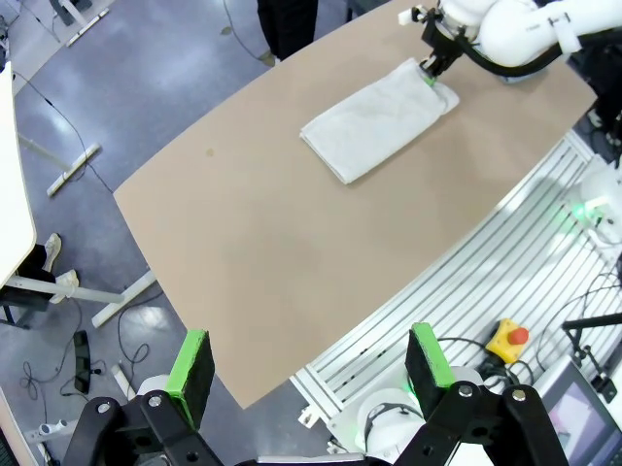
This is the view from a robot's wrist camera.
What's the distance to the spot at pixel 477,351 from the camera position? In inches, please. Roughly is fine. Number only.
28
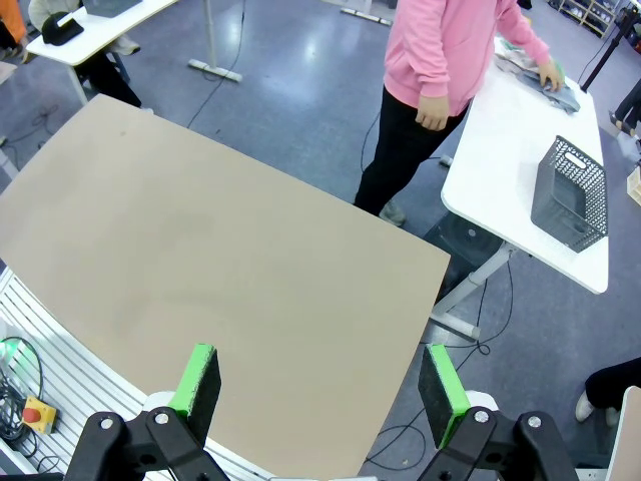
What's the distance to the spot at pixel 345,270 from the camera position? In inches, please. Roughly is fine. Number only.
31
